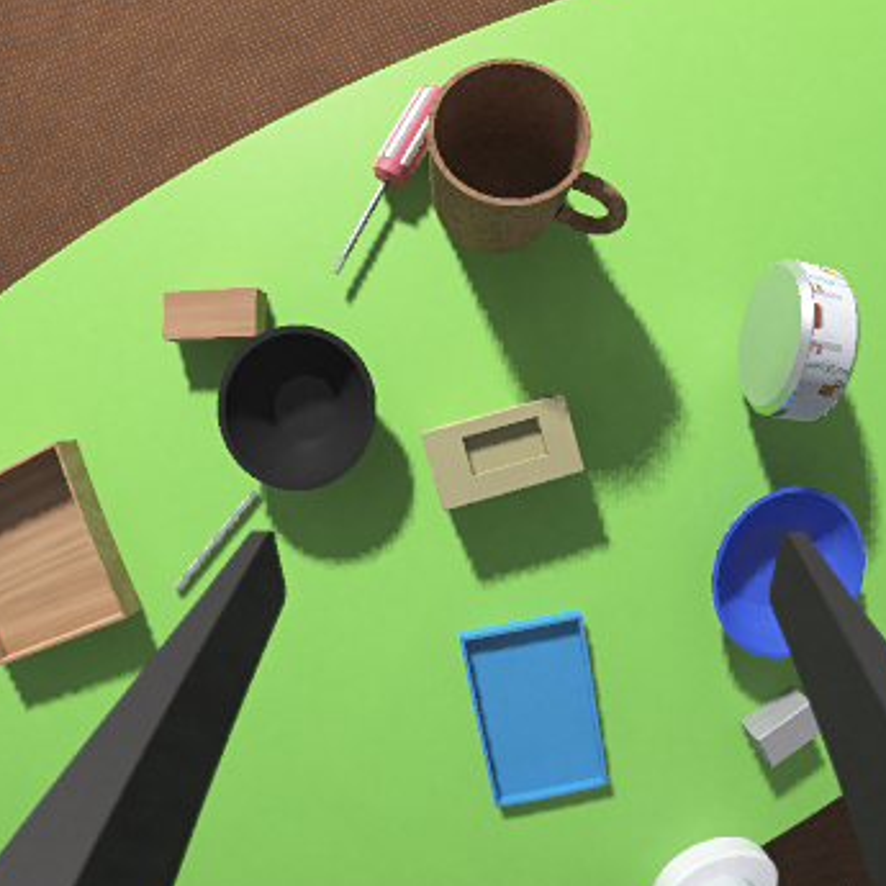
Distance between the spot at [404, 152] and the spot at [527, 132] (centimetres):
7 cm
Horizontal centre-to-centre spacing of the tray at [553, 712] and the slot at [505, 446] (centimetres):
16 cm
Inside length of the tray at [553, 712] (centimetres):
11 cm
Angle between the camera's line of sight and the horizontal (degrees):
87°
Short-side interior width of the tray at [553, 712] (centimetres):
7 cm
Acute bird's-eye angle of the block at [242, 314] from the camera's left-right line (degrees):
1°
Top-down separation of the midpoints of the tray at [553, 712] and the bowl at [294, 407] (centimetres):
22 cm
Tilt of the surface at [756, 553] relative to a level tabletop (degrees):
0°
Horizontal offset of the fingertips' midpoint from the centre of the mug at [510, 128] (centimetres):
15 cm
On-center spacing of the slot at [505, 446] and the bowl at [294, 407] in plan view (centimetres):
11 cm
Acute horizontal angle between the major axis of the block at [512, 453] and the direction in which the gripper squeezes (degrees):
16°
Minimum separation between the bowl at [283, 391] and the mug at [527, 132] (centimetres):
8 cm
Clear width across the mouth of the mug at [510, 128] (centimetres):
7 cm
